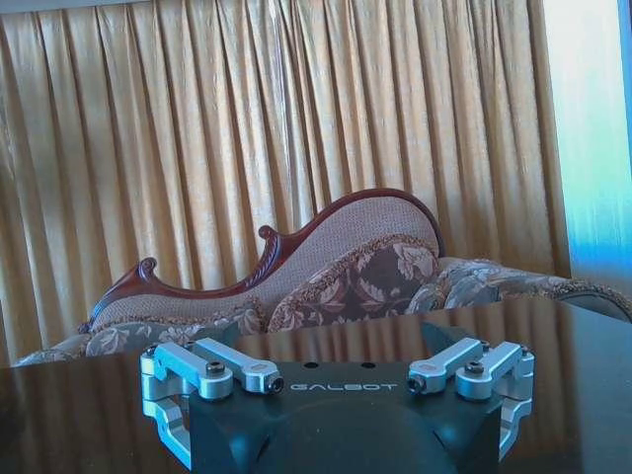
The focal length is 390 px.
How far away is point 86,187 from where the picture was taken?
7.401 feet

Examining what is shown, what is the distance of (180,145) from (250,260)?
791mm

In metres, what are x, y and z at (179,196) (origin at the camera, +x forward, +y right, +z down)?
(2.271, -0.780, -0.257)

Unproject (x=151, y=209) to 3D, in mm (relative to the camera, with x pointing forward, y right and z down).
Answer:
(2263, -941, -175)

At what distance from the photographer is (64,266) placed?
7.470 ft

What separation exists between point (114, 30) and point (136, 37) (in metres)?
0.129

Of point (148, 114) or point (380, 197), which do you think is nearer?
point (380, 197)

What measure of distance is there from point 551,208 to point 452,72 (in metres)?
1.036

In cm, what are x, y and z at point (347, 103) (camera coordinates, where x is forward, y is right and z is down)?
(233.5, 21.4, -82.7)

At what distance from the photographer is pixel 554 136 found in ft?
7.670

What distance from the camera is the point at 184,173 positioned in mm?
2276

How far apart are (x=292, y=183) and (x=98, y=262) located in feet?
4.119

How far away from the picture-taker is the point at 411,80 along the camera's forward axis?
233.8 cm

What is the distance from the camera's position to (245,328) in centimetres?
153.5

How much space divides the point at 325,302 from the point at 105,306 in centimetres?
101.3

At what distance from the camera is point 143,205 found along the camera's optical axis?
2264 millimetres

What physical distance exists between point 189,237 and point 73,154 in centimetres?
82.5

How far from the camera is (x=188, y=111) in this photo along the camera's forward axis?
2249mm

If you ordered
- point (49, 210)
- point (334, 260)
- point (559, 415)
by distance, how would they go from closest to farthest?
point (559, 415), point (334, 260), point (49, 210)

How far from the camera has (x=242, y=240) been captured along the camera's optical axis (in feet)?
7.589

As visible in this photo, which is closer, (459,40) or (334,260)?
(334,260)

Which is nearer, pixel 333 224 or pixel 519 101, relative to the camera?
pixel 333 224

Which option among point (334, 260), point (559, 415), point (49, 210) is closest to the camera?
point (559, 415)
